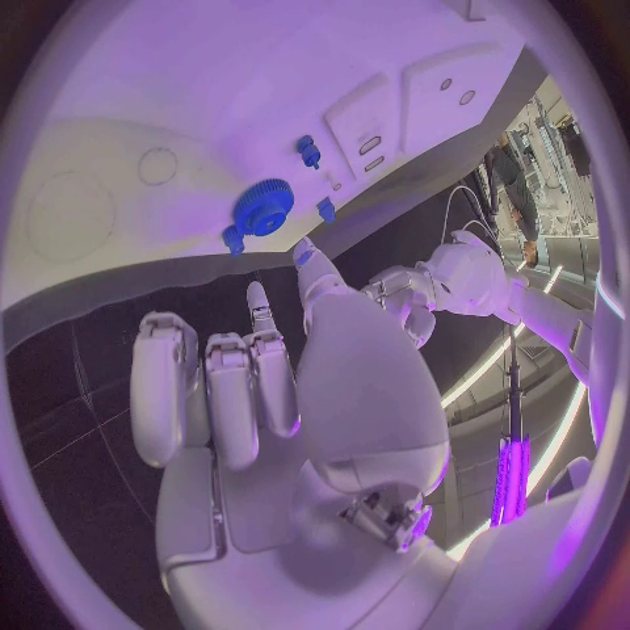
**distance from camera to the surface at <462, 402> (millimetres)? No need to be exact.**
2333 mm

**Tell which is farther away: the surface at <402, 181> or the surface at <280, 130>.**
the surface at <402, 181>

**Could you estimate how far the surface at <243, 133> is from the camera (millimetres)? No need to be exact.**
81 mm

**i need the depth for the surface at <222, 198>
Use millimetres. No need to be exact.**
123 mm

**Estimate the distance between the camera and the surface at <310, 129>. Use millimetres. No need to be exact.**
103 mm

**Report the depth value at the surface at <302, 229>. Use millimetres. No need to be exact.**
286 mm

